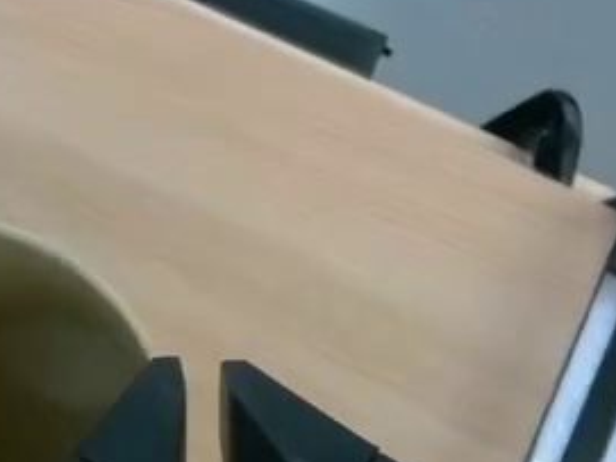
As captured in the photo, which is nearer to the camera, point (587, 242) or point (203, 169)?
point (203, 169)

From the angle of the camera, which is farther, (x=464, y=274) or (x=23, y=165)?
(x=464, y=274)

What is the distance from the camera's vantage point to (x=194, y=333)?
23.8 cm

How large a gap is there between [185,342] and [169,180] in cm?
5.4

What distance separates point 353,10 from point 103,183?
122.5cm

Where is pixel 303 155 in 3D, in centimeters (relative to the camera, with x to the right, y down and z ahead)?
(-0.3, -2.5, 25.5)

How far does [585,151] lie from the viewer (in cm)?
143.6

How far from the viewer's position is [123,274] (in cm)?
23.6

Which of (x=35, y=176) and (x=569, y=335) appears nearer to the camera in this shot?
(x=35, y=176)

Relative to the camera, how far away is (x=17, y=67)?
0.788ft

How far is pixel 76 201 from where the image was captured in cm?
23.7

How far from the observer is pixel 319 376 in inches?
9.61

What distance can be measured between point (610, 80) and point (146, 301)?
1399 millimetres

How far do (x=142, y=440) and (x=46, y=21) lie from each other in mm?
208

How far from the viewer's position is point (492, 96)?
1420 mm

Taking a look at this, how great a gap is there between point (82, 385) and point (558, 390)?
0.536ft

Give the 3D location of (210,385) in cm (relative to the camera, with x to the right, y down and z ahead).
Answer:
(-3.2, 5.0, 23.6)

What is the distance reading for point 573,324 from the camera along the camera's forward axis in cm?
26.5

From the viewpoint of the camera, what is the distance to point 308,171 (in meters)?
0.25

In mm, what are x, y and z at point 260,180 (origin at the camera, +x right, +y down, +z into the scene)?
(-17, -17, 251)

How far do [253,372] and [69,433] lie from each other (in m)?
0.08
